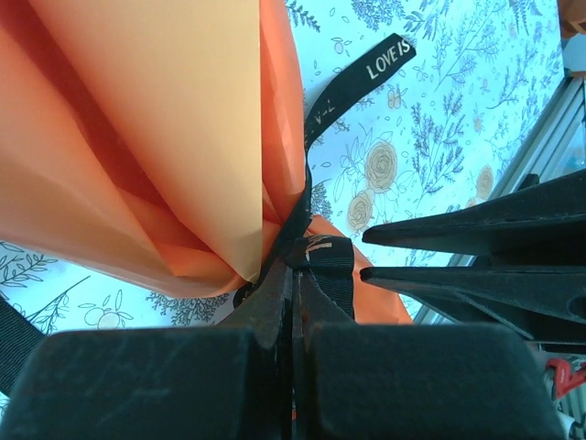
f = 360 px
**Give me the depth of the paper at (x=136, y=137).**
~10.8 cm

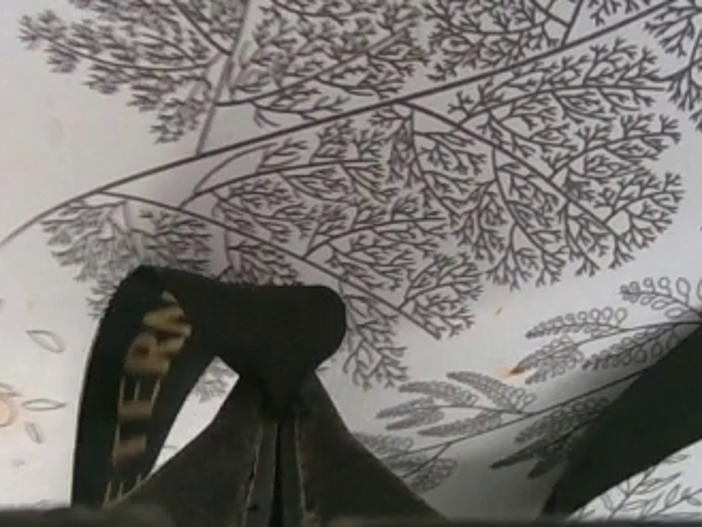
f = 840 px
**Give me the depth of pixel (x=649, y=197).**
~14.8 cm

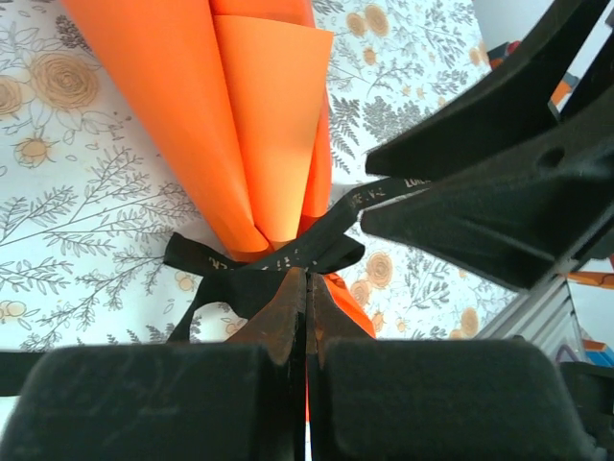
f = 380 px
**Give me the depth of the ribbon at (x=288, y=257).**
~26.9 cm

